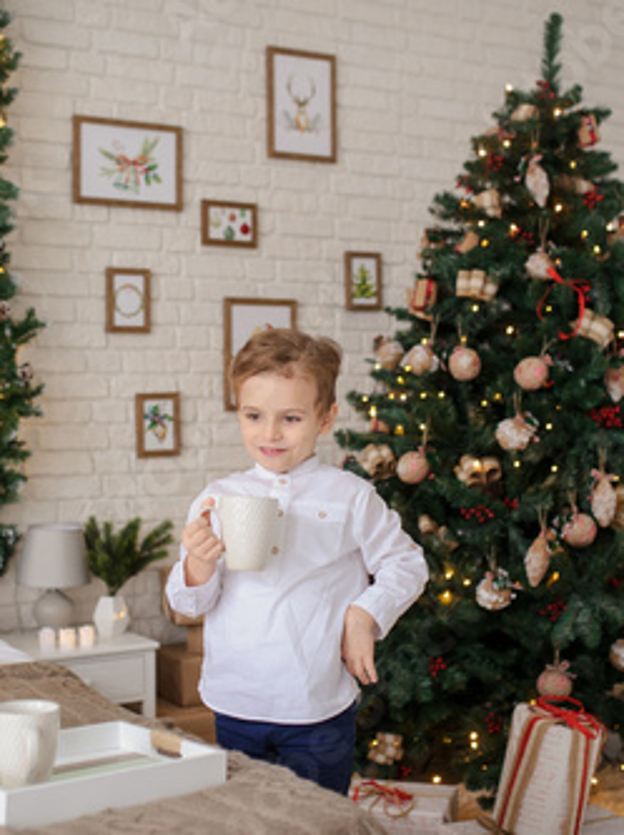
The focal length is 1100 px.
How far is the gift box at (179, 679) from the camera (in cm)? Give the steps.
Opposite edges: (180, 643), (181, 707)
Actual size: about 21.4 cm
Size in the image = sqrt((181 - 180)^2 + (707 - 643)^2) = 64 px
Depth = focal length * actual size / size in the image = 1100 * 21.4 / 64 = 367.8 cm
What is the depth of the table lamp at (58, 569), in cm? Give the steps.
Opposite edges: (53, 523), (53, 629)
Actual size: about 34.4 cm
Size in the image = 629 - 523 = 106 px
Depth = focal length * actual size / size in the image = 1100 * 34.4 / 106 = 357.0 cm
